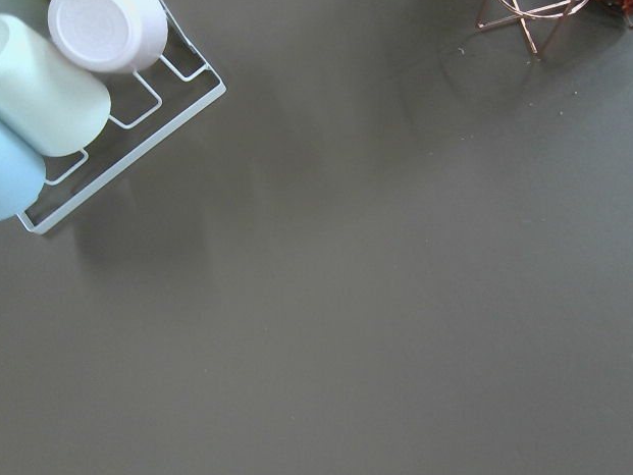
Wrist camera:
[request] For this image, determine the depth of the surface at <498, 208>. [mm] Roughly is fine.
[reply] 411
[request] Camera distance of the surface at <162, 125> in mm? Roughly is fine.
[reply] 458
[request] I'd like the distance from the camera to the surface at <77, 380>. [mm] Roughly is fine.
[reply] 419
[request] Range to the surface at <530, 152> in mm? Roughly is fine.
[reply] 419
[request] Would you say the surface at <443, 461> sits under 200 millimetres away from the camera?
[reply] No
